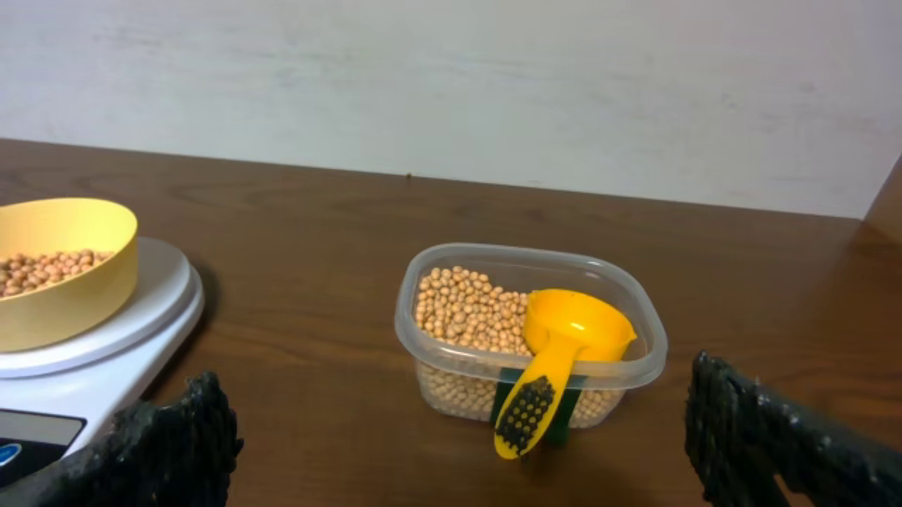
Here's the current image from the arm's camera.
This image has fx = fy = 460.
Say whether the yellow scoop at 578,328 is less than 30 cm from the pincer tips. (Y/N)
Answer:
Y
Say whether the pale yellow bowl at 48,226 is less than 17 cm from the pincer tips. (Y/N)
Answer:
N
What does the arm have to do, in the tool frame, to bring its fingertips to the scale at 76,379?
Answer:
left by 21.6 cm / down by 10.6 cm / forward by 13.5 cm
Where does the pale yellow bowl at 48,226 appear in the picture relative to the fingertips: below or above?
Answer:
above
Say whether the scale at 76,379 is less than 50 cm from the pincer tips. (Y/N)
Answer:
Y
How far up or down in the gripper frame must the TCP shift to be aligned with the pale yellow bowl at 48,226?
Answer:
down by 4.4 cm
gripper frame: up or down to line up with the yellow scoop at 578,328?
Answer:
down
